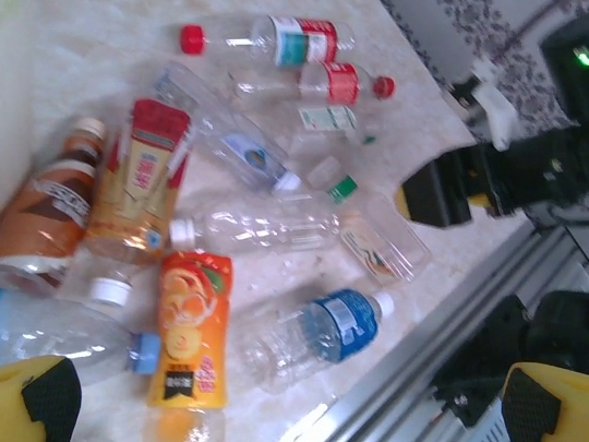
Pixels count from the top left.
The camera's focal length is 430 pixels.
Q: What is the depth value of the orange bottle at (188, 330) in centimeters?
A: roughly 33.4 cm
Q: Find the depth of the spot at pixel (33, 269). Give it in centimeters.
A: roughly 29.7 cm
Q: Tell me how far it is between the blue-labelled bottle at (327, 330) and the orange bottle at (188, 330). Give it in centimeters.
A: roughly 13.1 cm
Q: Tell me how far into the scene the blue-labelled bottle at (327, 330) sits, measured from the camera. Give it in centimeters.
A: roughly 39.7 cm
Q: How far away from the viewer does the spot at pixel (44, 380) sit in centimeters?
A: roughly 8.1 cm
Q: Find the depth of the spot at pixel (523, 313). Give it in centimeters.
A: roughly 58.2 cm
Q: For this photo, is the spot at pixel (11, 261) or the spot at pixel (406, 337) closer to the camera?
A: the spot at pixel (11, 261)
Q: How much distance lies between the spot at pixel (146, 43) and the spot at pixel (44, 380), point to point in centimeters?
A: roughly 47.7 cm
